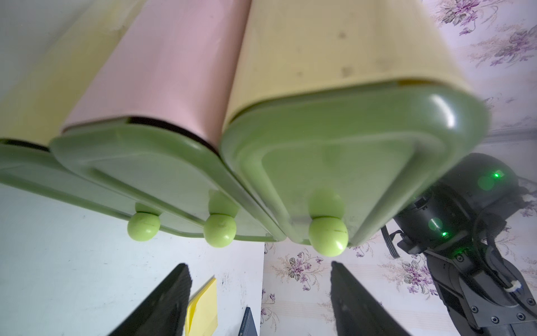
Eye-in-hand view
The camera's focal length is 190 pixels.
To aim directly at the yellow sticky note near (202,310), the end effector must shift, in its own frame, down.
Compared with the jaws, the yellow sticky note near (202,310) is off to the left.
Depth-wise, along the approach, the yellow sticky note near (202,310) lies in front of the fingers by 4.0 in.
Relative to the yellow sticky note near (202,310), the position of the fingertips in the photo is higher.
